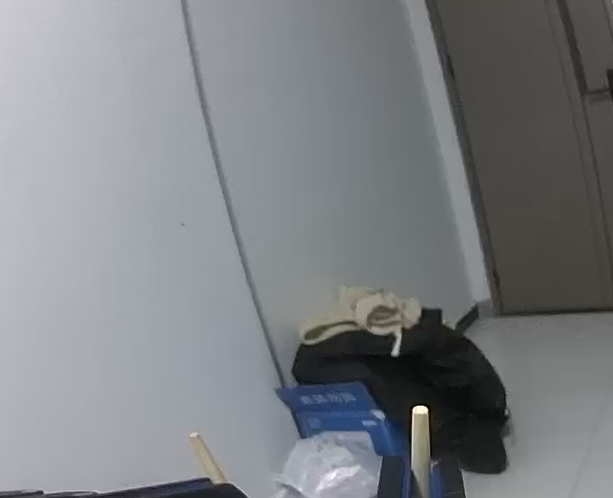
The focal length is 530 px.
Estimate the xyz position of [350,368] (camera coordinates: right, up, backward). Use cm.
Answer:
(10.8, -30.2, -131.8)

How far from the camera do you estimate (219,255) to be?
1367mm

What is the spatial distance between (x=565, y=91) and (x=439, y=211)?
79.7 cm

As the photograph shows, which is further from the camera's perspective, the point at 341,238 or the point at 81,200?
the point at 341,238

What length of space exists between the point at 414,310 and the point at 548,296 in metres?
1.27

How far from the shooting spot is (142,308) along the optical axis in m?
1.17

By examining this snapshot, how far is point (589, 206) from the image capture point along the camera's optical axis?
2144 millimetres

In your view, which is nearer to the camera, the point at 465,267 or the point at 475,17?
the point at 475,17

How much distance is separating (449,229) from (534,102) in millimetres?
722

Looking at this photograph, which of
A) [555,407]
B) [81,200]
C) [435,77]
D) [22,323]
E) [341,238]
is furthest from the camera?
[435,77]

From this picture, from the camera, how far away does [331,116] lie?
1817 mm

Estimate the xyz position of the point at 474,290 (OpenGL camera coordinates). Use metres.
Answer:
(0.830, -0.199, -2.545)

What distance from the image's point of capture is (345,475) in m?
1.22

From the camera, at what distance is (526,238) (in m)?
2.38

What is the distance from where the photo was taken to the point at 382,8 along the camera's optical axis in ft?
7.24

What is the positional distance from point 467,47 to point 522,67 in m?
0.29

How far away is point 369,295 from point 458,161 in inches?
46.62

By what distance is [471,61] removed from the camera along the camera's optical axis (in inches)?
91.57

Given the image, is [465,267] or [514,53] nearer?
[514,53]

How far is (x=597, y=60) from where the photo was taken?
1.96 m

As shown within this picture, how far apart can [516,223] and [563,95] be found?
65.9 centimetres

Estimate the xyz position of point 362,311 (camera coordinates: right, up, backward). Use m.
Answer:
(0.149, -0.167, -1.419)

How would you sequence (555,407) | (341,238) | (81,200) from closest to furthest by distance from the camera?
1. (81,200)
2. (555,407)
3. (341,238)
